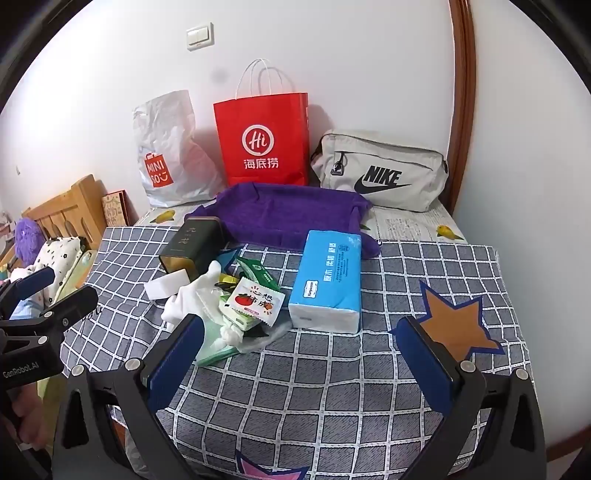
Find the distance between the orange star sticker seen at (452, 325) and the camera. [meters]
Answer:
~0.276 m
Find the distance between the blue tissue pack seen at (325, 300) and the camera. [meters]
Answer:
~0.268 m
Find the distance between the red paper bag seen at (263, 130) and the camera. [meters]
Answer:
~0.506 m
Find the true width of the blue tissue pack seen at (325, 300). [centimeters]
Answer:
~8.5 cm
